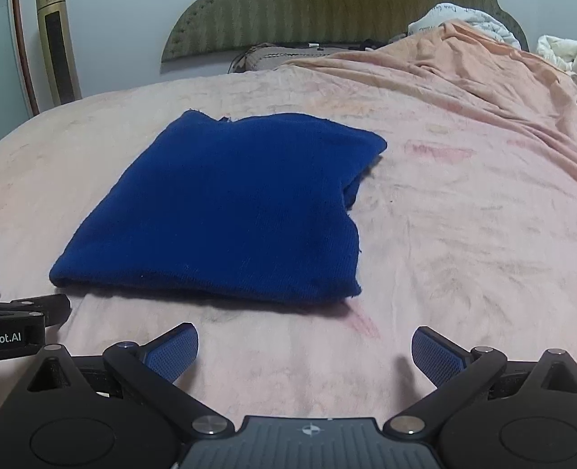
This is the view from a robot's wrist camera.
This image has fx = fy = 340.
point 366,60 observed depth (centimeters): 67.1
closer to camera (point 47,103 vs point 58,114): point 58,114
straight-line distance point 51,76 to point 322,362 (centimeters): 150.6
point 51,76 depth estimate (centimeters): 101.6
